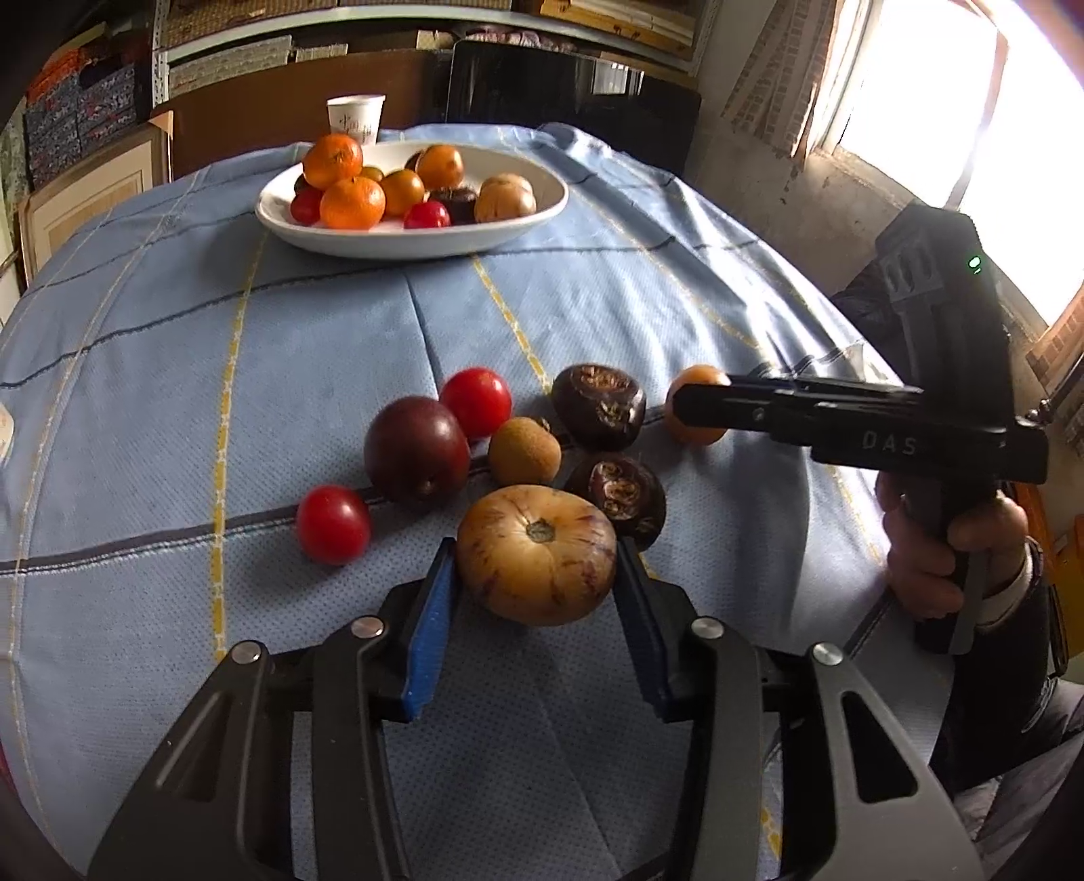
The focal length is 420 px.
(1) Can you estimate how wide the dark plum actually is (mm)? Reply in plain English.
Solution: The breadth of the dark plum is about 35 millimetres.
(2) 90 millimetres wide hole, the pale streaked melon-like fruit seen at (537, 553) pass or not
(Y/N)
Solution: Y.
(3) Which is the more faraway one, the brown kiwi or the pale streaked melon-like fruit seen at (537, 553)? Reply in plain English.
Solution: Of the brown kiwi and the pale streaked melon-like fruit seen at (537, 553), the more distant from the viewpoint is the brown kiwi.
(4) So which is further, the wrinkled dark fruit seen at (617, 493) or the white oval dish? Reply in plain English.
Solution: Of the wrinkled dark fruit seen at (617, 493) and the white oval dish, the one farther from the camera is the white oval dish.
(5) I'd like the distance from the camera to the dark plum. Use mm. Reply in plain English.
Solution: From the look of it, the dark plum is 130 millimetres from the camera.
